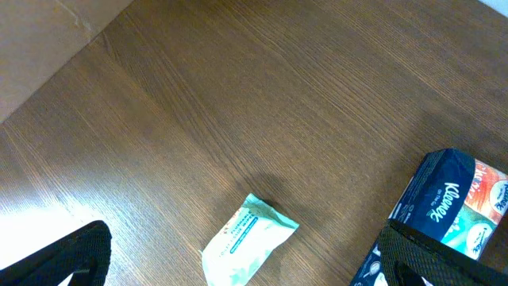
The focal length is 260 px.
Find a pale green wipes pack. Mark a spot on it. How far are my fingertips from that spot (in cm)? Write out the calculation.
Where the fingertips would meet: at (251, 234), depth ~ 9.5 cm
Pale green wipes pack: at (258, 229), depth ~ 28.8 cm
Forward = object depth - fingertip depth = 28.8 - 9.5 = 19.3 cm
Right of the fingertips ~ 0.5 cm
Down from the fingertips ~ 6.2 cm
Distance = sqrt(forward**2 + right**2 + down**2) = sqrt(19.3**2 + 0.5**2 + 6.2**2) = 20.3 cm
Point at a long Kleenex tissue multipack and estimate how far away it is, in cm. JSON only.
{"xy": [452, 205], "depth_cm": 25.8}
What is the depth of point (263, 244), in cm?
29.1
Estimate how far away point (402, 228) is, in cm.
7.8
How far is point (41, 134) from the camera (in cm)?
39.9
